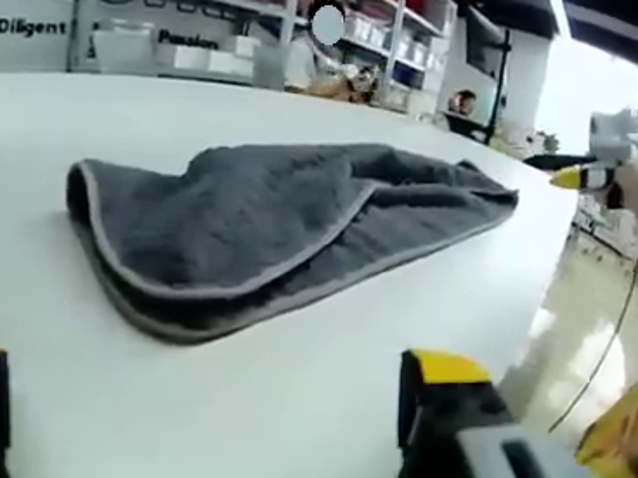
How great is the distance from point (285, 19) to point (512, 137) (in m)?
2.712

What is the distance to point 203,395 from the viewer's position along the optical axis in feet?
0.449

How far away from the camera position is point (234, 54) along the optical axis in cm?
229.6

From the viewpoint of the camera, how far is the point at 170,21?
7.613ft

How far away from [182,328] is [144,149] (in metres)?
0.294

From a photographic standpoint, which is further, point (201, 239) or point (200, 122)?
point (200, 122)

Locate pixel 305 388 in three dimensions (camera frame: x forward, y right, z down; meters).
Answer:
(0.158, -0.003, 0.069)

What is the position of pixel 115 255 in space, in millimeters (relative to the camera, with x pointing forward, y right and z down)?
(163, -101, 11)

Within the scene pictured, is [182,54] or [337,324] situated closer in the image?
[337,324]

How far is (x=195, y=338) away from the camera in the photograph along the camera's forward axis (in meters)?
0.164

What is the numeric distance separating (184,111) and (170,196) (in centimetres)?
47.8

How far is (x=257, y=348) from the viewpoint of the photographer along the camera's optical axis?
17.1 cm

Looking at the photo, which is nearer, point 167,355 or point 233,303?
point 167,355

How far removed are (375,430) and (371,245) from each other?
16.9 centimetres

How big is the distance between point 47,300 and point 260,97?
3.310 feet

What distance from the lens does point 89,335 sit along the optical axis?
13.8 cm

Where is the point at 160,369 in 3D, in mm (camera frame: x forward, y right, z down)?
(140, -64, 59)

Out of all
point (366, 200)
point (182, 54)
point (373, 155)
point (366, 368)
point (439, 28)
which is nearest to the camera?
point (366, 368)

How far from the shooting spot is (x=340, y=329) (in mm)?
203

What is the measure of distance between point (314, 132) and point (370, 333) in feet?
1.901

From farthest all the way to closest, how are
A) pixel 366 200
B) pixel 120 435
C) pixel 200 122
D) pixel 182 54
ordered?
pixel 182 54 > pixel 200 122 > pixel 366 200 > pixel 120 435

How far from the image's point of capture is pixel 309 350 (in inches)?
7.15

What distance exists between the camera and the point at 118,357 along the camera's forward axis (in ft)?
0.445
